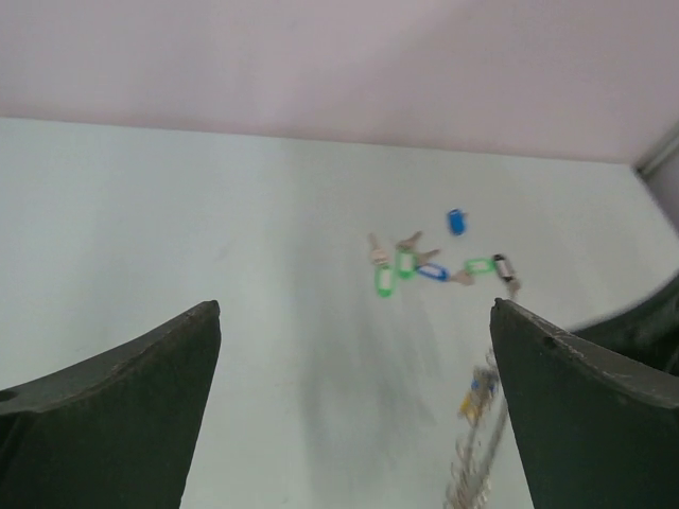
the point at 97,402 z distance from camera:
8 centimetres
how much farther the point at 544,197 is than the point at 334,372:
26 centimetres
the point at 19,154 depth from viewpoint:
59 centimetres
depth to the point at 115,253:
54 centimetres
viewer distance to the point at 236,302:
54 centimetres
